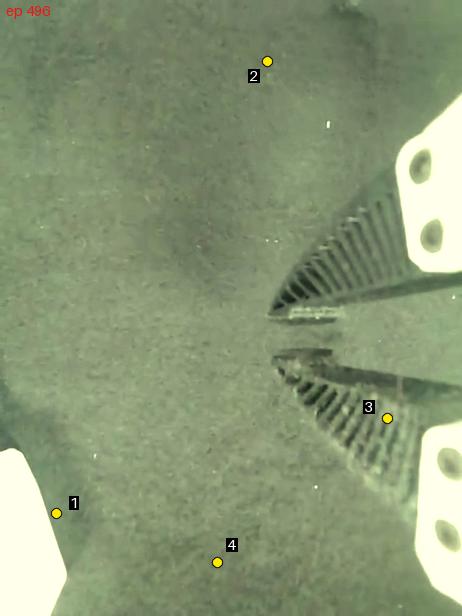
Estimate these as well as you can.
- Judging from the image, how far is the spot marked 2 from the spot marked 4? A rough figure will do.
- About 19cm
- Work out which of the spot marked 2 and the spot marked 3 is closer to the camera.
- The spot marked 3
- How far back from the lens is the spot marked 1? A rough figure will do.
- About 15cm
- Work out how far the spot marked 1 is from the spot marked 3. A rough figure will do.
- About 12cm
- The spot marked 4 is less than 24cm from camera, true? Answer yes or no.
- Yes
